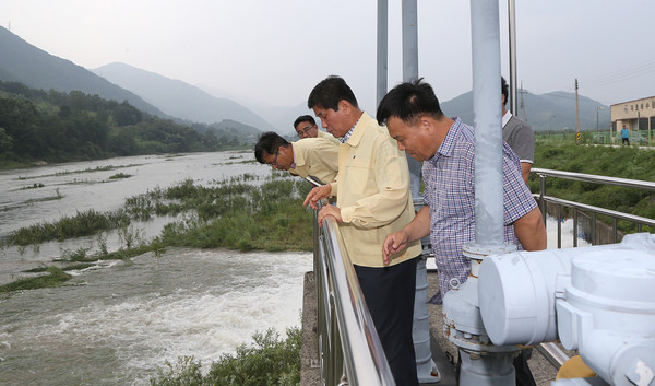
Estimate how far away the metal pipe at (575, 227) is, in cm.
346.7
